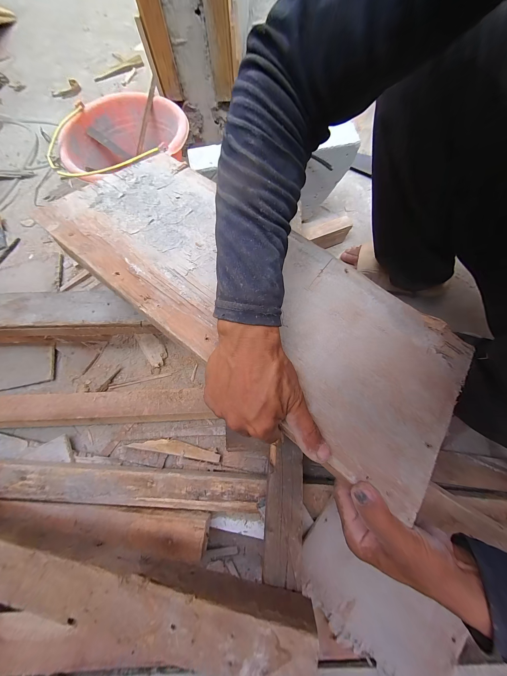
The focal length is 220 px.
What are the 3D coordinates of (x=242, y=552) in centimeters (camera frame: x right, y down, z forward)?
(-2.0, 41.1, 42.9)

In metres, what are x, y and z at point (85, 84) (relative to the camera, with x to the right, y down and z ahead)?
(-0.677, -1.025, 0.904)

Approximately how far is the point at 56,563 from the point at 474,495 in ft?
2.201

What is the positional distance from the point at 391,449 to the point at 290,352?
0.490ft

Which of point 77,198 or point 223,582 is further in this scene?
point 77,198

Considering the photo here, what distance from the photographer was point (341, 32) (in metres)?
0.145

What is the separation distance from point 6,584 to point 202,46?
1008 millimetres

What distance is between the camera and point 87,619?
0.243 meters

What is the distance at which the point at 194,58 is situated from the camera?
0.535 meters

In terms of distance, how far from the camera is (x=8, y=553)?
0.899ft

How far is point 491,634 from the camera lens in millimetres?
192

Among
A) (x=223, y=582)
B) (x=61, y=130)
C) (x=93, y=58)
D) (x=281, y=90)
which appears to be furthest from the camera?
(x=93, y=58)

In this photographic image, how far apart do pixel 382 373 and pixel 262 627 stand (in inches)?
11.64

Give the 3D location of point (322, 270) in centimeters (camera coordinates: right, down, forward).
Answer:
(10.2, -10.0, 33.0)

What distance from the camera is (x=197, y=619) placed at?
23.5cm

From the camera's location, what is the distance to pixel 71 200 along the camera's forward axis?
0.334 meters

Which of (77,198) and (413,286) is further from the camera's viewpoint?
(413,286)

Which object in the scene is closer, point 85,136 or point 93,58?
point 85,136

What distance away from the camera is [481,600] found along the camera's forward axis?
198 millimetres

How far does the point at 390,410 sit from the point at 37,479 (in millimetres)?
597

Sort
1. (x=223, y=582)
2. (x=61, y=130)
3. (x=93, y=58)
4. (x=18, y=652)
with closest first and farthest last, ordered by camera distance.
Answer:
(x=223, y=582)
(x=18, y=652)
(x=61, y=130)
(x=93, y=58)

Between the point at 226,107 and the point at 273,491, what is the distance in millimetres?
925

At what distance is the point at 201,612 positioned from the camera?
236 mm
